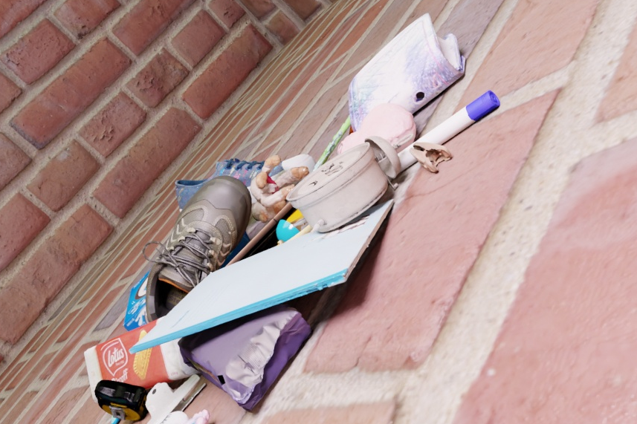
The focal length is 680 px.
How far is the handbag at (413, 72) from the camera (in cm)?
90.1
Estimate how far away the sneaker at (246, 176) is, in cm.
108.2
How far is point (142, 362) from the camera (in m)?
0.837
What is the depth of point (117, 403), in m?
0.813
